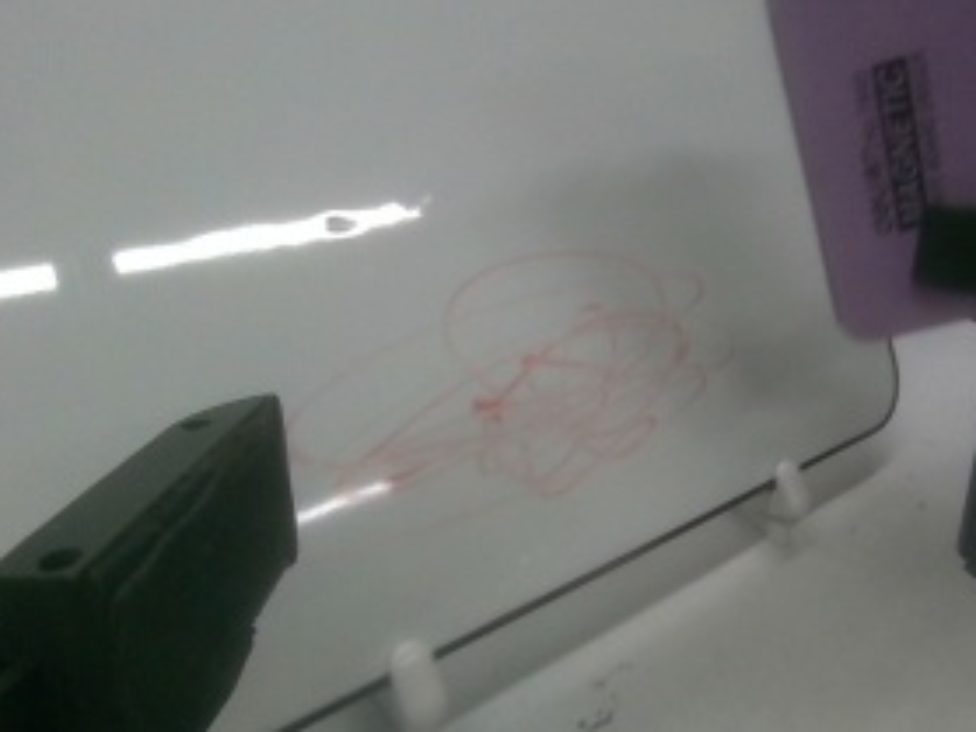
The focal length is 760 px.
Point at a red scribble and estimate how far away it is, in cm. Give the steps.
Position in the image: (564, 327)
Edge pixels: (451, 294), (565, 491)
Size in pixels = sqrt((565 - 451)^2 + (491 - 294)^2) = 228 px
Real size: about 7.3 cm
Depth = focal length * real size / size in pixels = 760 * 7.3 / 228 = 24.3 cm
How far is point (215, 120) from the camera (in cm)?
20.3
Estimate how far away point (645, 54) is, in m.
0.300
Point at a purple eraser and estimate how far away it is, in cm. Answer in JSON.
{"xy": [883, 29], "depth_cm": 19.6}
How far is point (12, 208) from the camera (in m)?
0.174
